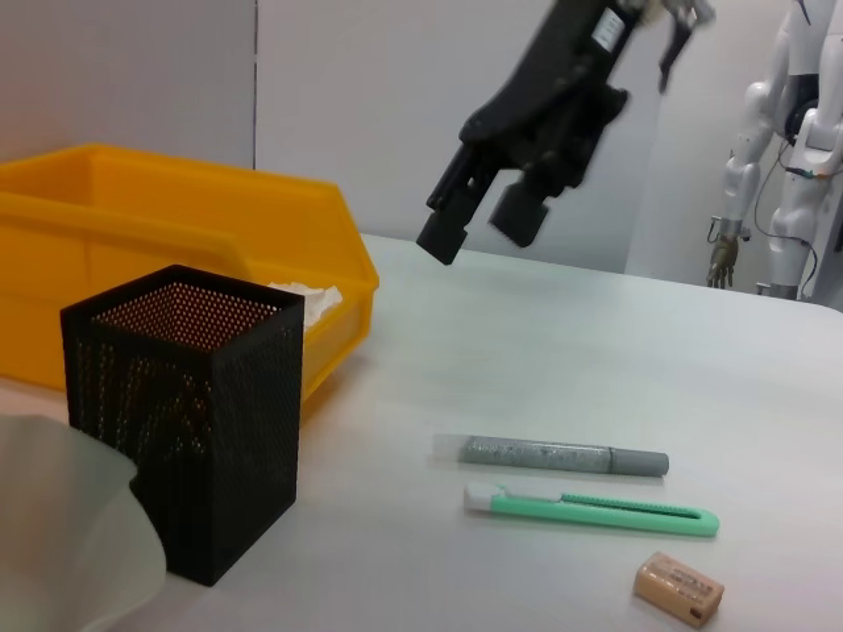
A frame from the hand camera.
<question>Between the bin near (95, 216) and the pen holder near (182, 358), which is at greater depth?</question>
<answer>It would be the bin.</answer>
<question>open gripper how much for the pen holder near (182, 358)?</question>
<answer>Around 9.6 cm, I'd say.</answer>
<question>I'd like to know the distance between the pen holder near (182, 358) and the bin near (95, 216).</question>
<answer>My estimate is 15.0 cm.</answer>
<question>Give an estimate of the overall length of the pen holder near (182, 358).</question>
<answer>Somewhere around 13.7 cm.</answer>
